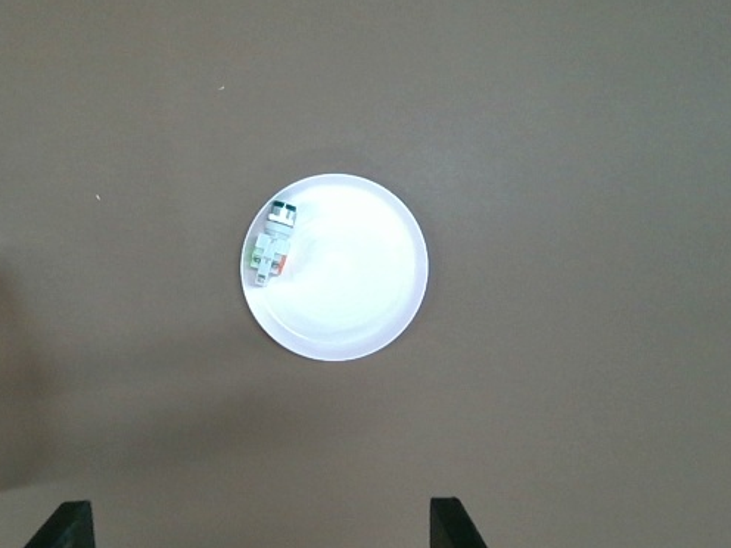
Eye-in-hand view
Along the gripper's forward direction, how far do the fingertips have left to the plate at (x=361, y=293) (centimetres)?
Estimated 41.8 centimetres.
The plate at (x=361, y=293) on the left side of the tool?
no
